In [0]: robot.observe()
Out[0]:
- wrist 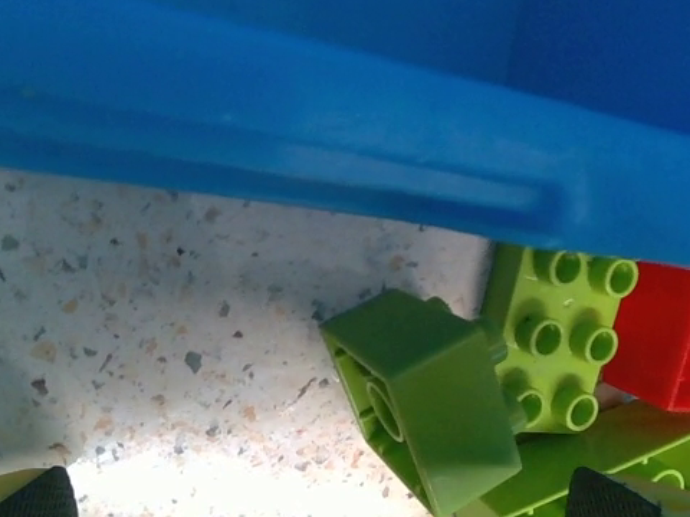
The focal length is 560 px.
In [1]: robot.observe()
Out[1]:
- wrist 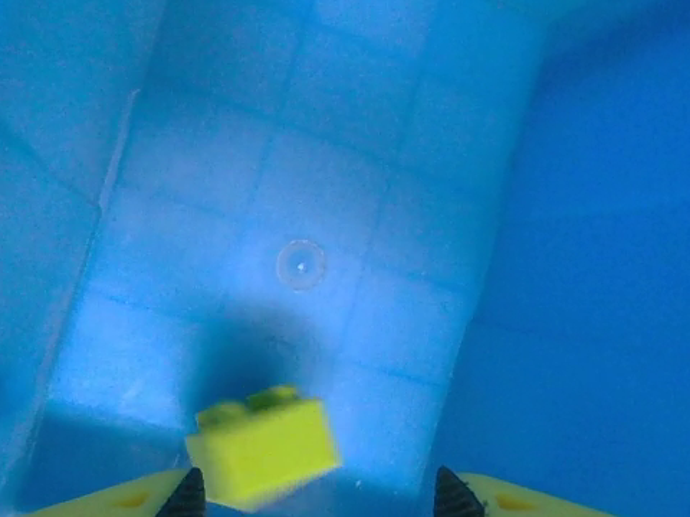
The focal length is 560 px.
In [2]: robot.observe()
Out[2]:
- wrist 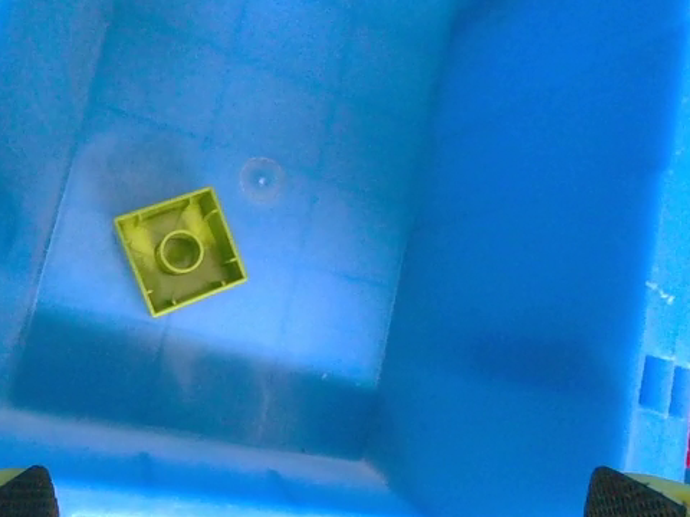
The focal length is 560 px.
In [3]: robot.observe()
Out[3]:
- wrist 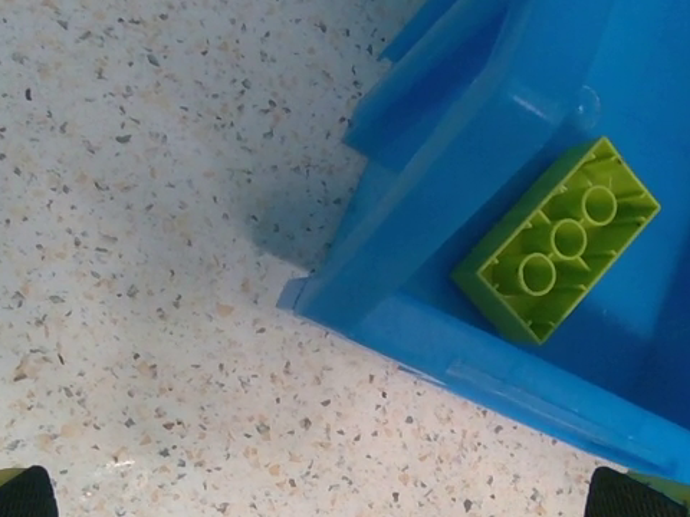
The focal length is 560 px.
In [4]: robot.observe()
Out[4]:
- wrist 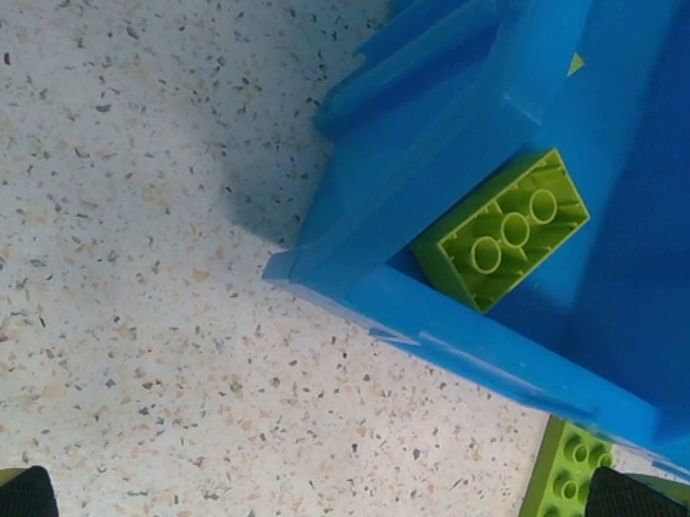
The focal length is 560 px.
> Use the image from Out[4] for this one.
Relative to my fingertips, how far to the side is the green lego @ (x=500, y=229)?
6.3cm to the right
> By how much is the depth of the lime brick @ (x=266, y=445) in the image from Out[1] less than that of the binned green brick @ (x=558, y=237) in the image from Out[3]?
3.7cm
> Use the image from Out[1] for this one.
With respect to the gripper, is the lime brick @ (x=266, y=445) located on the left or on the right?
left
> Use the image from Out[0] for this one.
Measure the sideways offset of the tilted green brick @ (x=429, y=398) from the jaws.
1.8cm to the right
